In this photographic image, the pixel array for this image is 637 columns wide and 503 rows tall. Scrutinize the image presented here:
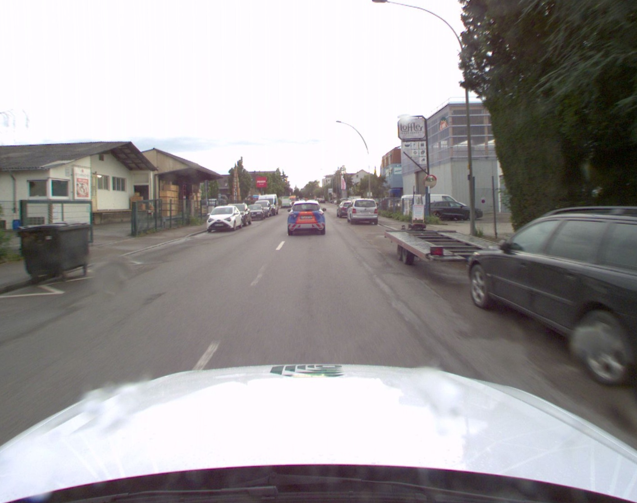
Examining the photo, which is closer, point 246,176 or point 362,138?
point 362,138

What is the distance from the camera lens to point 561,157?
1033cm

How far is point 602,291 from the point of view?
12.3 feet

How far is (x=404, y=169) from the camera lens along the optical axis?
7660 cm

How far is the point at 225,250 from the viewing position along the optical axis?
1426 cm

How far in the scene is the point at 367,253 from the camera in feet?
41.7

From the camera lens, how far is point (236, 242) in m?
17.3

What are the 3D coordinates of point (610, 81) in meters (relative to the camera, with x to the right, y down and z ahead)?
(6.47, -3.75, 9.64)

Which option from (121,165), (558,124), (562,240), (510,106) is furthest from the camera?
(121,165)

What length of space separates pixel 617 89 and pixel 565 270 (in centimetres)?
645

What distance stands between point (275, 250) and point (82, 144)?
28492 mm

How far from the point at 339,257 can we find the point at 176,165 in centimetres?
3875

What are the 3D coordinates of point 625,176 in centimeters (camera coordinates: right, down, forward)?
(722, -178, 1050)

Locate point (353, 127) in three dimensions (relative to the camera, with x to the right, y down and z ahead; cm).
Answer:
(372, -1328, 4627)

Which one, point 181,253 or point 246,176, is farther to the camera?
point 246,176

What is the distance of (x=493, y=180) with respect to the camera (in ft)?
51.3

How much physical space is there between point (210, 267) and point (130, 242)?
934 centimetres

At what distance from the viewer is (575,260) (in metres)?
4.14

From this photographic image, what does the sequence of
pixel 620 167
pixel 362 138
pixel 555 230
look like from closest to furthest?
pixel 555 230 < pixel 620 167 < pixel 362 138

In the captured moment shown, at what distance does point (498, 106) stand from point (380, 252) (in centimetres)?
546

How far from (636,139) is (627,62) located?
413cm

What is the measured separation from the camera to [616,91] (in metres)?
8.67

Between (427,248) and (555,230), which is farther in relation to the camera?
(427,248)
